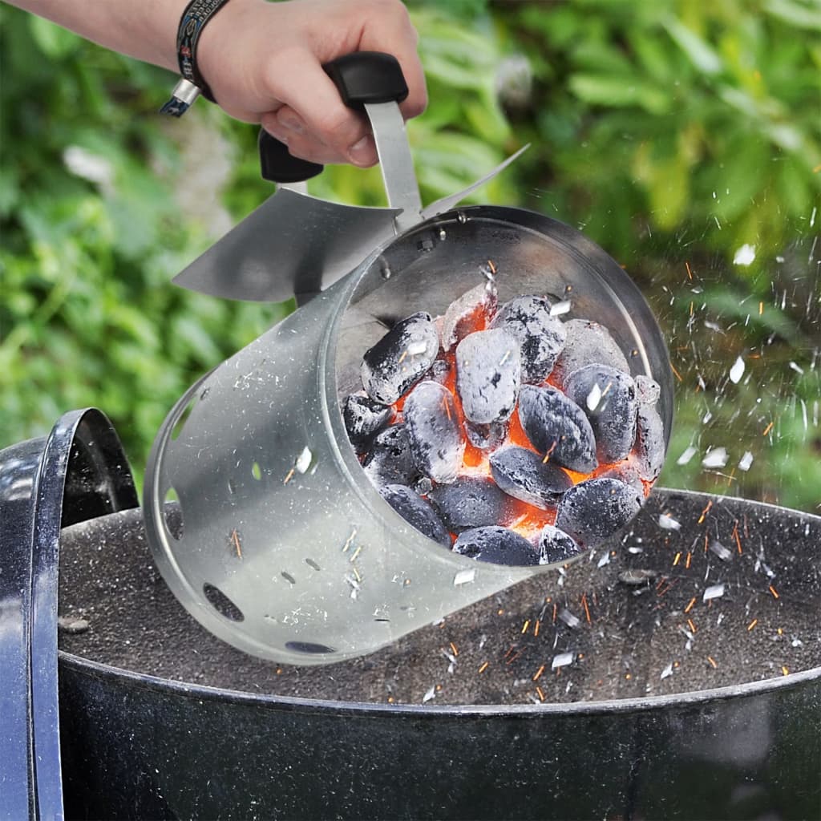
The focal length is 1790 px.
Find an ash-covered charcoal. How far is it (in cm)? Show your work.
Location: (434, 432)
Edges: (423, 382), (444, 483)
Size in pixels = √((444 − 423)² + (483 − 382)²) = 103 px
Actual size ≈ 5.3 cm
Distance = focal length × actual size ÷ size in pixels = 1790 × 5.3 ÷ 103 = 92.1 cm
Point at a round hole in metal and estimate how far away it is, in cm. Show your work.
Location: (172, 514)
Edges: (169, 487), (177, 540)
Size in pixels = √((177 − 169)² + (540 − 487)²) = 54 px
Actual size ≈ 3.2 cm
Distance = focal length × actual size ÷ size in pixels = 1790 × 3.2 ÷ 54 = 106.1 cm
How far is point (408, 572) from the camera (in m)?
0.90
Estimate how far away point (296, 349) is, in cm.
93.0
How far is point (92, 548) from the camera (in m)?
1.16
